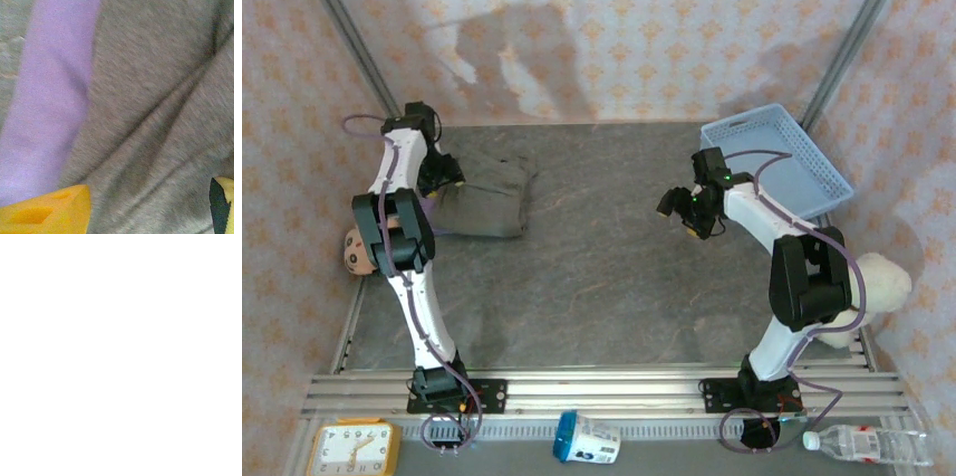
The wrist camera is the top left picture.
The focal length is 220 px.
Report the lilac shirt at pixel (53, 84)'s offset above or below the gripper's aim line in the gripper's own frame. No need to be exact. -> up 2 cm
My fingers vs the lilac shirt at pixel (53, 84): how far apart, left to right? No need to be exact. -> left 6 cm
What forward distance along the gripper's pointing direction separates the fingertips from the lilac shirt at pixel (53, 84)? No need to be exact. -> 6 cm
